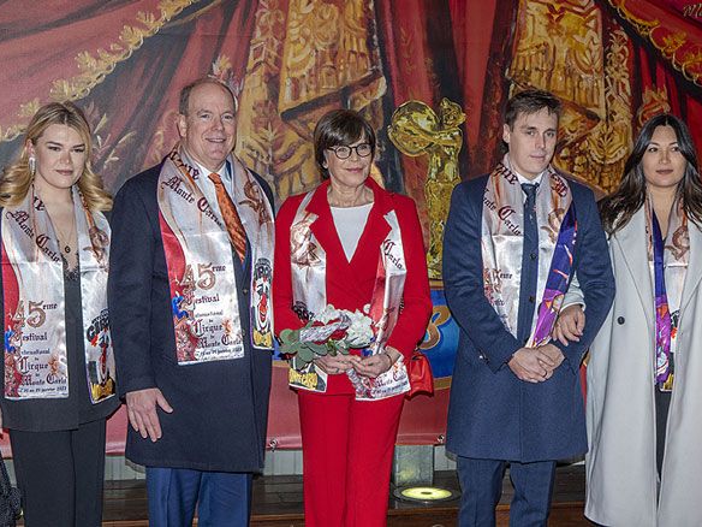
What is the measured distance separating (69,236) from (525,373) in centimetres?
161

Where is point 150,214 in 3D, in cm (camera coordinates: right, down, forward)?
(-66, -16, 332)

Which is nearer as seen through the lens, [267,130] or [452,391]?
[452,391]

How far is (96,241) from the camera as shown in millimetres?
3384

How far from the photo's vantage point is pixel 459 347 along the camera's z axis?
3.63 m

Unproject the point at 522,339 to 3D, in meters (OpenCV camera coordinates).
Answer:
(0.60, 0.27, 3.50)

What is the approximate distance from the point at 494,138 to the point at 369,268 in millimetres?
1569

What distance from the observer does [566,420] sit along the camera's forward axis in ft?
11.5

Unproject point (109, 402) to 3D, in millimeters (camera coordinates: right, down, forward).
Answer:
(-800, 461, 3358)

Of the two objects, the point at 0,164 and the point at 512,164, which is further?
the point at 0,164

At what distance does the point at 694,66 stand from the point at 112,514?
11.5 feet

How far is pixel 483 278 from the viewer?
3.54m

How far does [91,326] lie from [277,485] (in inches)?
73.3

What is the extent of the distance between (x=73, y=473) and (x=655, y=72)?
3.36m

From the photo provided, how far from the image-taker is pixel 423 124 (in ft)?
15.4

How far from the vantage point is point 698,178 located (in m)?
3.76

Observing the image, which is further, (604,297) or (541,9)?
(541,9)

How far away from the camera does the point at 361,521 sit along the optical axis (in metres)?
3.40

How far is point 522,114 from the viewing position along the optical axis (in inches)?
137

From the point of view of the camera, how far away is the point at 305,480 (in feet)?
11.2

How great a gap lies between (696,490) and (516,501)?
0.71 meters
